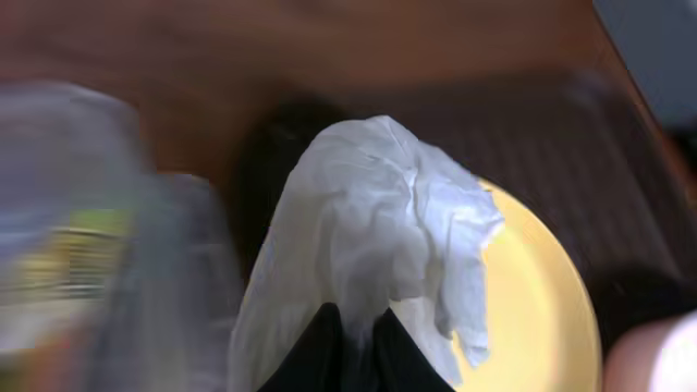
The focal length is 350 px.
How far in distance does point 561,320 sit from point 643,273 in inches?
3.25

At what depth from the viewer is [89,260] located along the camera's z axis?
20.8 cm

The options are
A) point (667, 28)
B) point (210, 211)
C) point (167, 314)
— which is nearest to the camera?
point (167, 314)

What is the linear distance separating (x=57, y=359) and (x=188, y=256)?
3.29 inches

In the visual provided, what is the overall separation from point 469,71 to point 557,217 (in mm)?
132

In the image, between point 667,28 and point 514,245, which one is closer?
point 514,245

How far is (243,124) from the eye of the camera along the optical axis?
25.0 cm

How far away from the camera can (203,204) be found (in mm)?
225

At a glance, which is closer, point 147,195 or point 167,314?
point 167,314

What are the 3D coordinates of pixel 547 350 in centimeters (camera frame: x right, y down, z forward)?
(12.1, 9.5, 21.6)

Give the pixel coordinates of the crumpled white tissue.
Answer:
(375, 235)

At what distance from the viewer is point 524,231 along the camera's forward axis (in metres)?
0.23

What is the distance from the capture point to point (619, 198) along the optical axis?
0.26 metres

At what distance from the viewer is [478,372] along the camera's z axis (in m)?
0.21

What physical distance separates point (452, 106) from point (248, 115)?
0.15 meters

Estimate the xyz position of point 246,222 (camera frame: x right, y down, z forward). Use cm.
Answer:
(-6.7, 1.7, 22.6)

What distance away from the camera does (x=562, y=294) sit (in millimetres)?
219

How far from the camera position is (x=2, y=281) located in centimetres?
20.0
